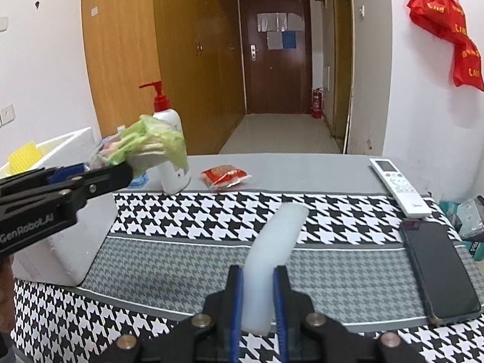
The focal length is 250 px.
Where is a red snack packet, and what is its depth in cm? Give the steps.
Pixel: (221, 177)
Opposite edges: (204, 182), (243, 170)
Span in the image = √((243 - 204)² + (182 - 170)²) = 41 px
Real span ≈ 7.4 cm
Depth = focal length · real span / span in the image = 250 · 7.4 / 41 = 45.1 cm
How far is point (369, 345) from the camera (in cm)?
6.4
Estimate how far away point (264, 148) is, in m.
2.574
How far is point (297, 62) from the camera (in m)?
3.211
